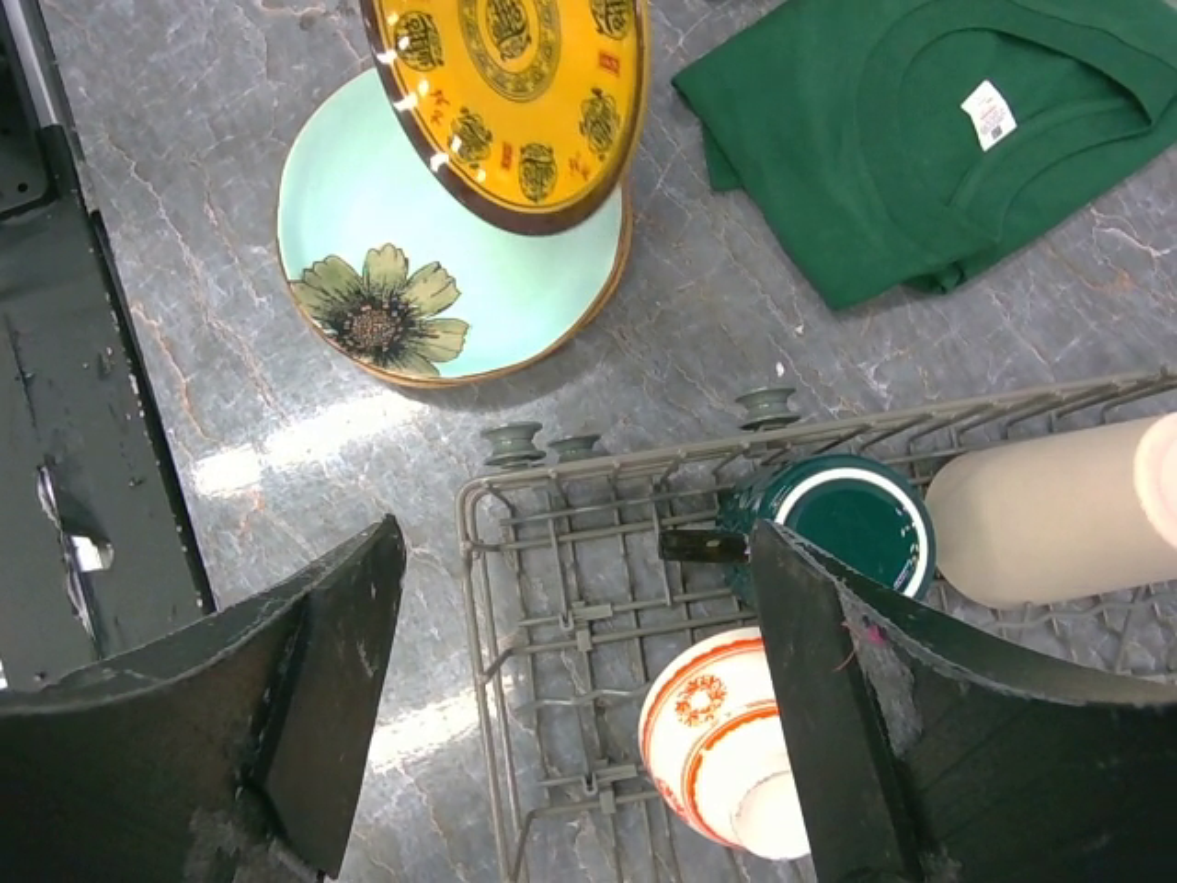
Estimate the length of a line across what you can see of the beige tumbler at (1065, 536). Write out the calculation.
True span ~ 7.3 cm
Opposite edges: (1046, 436), (1077, 596)
Span in pixels = sqrt((1077 - 1046)**2 + (596 - 436)**2) = 163 px
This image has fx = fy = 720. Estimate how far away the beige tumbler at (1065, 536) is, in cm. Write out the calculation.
Distance = focal length * true span / span in pixels = 720 * 7.3 / 163 = 32.2 cm
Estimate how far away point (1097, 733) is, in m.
0.050
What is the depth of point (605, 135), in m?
0.258
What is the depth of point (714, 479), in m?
0.412
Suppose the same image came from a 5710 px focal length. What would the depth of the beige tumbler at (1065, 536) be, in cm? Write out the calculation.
Distance = focal length * true span / span in pixels = 5710 * 7.3 / 163 = 255.7 cm
